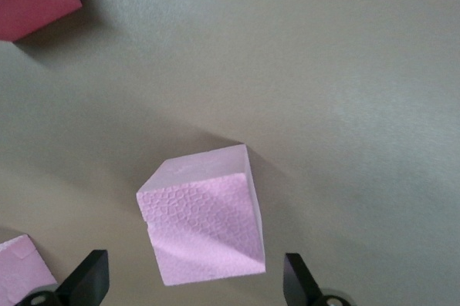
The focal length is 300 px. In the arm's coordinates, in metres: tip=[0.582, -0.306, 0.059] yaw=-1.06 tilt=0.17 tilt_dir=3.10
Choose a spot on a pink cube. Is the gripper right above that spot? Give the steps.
Pink cube: pixel (202, 225)
Spot straight below the gripper: (197, 265)
Offset right in the picture ≈ 0.003 m
Offset up in the picture ≈ 0.024 m
Picture right, in the arm's axes = (cos(yaw), sin(yaw)) = (cos(-1.06), sin(-1.06)) = (0.489, -0.872)
Picture up, in the arm's axes = (-sin(yaw), cos(yaw)) = (0.872, 0.489)
Move = offset right · picture right + offset up · picture up = 0.003 · (0.489, -0.872) + 0.024 · (0.872, 0.489) = (0.022, 0.009) m
Goal = tip + move = (0.582, -0.306) + (0.022, 0.009) = (0.604, -0.297) m
Length of the move = √(0.022² + 0.009²) = 0.024 m
Lined up (within 0.02 m)? 0.024 ≥ 0.02, so no
